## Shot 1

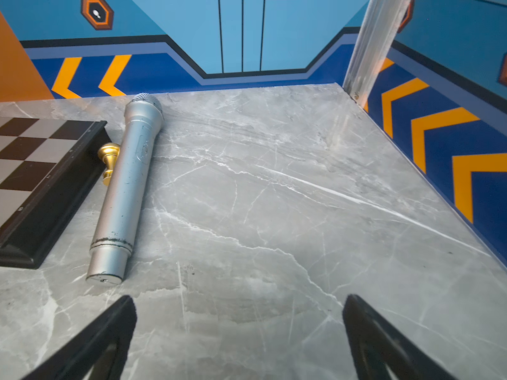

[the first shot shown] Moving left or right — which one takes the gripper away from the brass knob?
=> right
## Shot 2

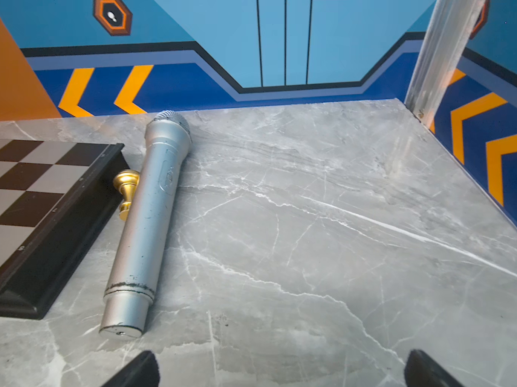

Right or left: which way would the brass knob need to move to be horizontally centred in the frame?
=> right
